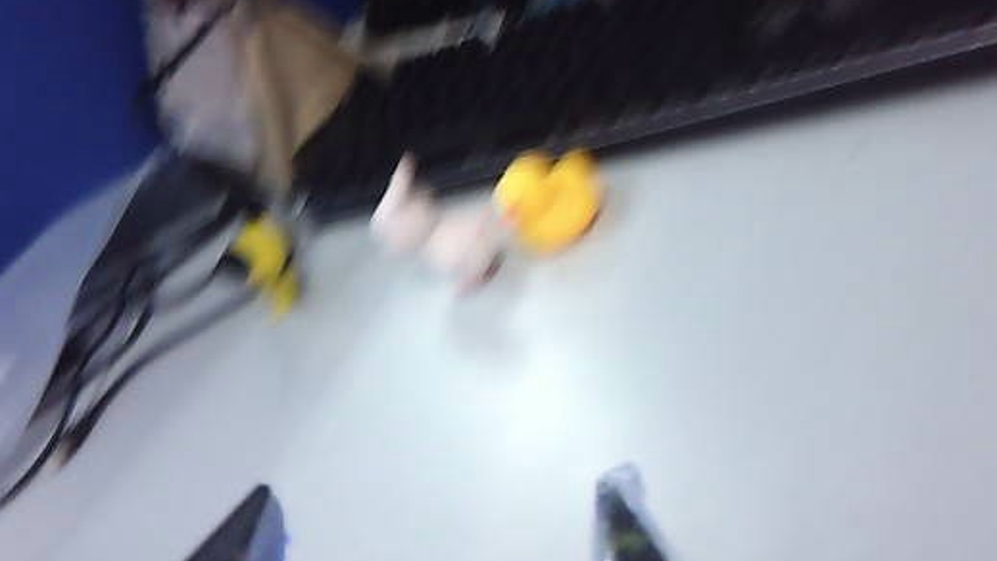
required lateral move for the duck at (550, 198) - Right
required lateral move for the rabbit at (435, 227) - Left
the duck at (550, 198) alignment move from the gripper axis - Right by 0.018 meters / down by 0.150 meters
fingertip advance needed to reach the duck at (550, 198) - 0.278 meters
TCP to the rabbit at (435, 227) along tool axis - 0.278 meters
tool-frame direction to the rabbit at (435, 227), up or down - Down
